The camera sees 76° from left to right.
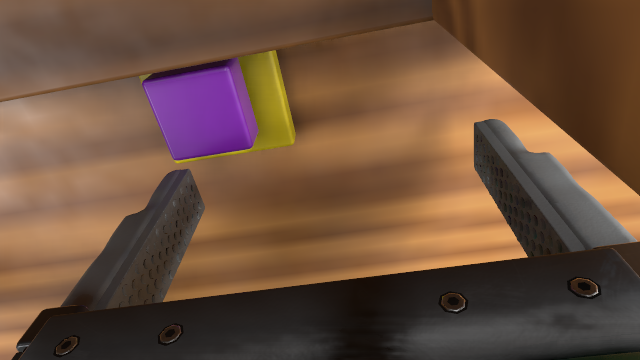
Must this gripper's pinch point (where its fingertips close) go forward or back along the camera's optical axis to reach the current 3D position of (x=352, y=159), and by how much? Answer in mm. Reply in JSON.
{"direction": "forward", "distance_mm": 45}

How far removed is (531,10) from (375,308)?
0.176ft

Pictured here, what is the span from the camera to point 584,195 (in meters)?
0.10

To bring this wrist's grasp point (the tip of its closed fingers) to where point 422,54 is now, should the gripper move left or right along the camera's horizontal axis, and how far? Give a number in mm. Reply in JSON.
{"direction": "right", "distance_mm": 41}

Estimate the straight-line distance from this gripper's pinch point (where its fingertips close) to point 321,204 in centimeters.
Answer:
6.2

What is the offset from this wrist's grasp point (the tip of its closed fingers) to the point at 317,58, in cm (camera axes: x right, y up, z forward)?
(-0.5, 4.9, 1.9)

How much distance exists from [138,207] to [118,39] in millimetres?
111

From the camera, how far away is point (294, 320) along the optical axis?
0.237 ft

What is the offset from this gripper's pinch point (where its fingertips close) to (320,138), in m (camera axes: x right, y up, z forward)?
(-0.004, 0.016, 0.039)

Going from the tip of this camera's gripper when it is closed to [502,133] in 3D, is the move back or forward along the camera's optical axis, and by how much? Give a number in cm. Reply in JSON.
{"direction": "back", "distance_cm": 2.5}

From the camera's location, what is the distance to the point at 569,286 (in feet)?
0.22

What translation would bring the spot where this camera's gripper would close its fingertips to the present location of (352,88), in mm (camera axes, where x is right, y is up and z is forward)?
(11, 37, 26)

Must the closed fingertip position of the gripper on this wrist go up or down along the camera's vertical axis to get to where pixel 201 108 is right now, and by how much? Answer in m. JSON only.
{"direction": "up", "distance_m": 0.023}

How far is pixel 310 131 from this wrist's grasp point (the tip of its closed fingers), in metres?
0.04

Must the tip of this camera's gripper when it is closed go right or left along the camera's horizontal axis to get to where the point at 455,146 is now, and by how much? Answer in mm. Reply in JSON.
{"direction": "right", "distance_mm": 63}

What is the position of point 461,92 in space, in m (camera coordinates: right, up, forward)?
(0.065, 0.040, 0.190)

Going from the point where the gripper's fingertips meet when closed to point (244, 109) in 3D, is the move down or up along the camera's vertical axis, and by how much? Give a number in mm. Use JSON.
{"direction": "up", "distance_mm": 23}

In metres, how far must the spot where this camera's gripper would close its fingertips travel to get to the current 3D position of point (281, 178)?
0.06

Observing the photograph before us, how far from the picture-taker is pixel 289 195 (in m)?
0.22

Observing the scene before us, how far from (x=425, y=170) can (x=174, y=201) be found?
124 millimetres
